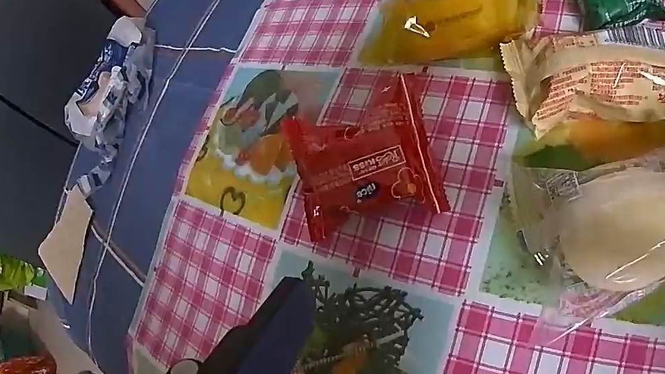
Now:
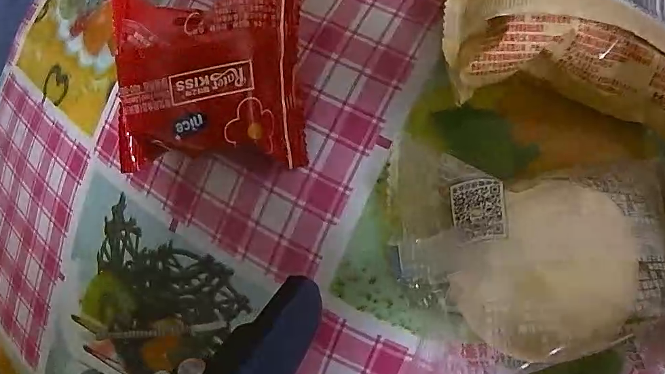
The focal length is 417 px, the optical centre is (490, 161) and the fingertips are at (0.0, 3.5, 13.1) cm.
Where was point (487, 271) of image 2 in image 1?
[578, 223]
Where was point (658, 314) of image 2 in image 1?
out of view
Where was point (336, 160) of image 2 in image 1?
[469, 202]
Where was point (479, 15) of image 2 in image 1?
[534, 83]
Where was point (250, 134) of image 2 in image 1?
[409, 190]
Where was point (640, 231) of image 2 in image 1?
out of view
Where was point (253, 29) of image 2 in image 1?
[395, 126]
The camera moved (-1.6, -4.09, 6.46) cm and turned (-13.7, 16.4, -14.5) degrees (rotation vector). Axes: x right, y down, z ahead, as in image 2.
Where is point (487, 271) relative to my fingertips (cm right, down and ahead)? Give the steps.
Match in image 1: (578, 223)
Lens distortion: small
Without the rotation = (578, 223) rotated by (13.7, -16.4, 14.5) degrees = (452, 128)
Parallax in y = 128 - 271 = -143 px
Pixels from centre = 128 - 161 = -33 px
Depth = (focal length * move down - pixels from centre * move ahead) / parallax = (417 * (-4.09) - (-33) * 6.46) / (-143) = (-1705.53 - (-213.18)) / (-143) = -1492.35 / (-143) = 10.4 cm
Right of the camera = (x - centre x) * depth / focal length = (487 - 490) * 10.4 / 417 = -0.1 cm
Down from the camera = (y - centre y) * depth / focal length = (271 - 161) * 10.4 / 417 = 2.7 cm
Offset = (right, down, depth) - fingertips = (-0.1, 2.7, 10.4) - (0.0, 3.5, 13.1) = (-0.1, -0.8, -2.7) cm
Between the fingers? maybe
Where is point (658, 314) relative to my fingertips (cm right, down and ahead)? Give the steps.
Match in image 1: out of view, so can't triangulate
Depth by eye ≈ 11.5 cm
Right of the camera ≈ 5.2 cm
Down from the camera ≈ 4.7 cm
Offset = (right, down, depth) - fingertips = (5.2, 4.7, 11.5) - (0.0, 3.5, 13.1) = (5.2, 1.2, -1.6) cm
Between the fingers? no
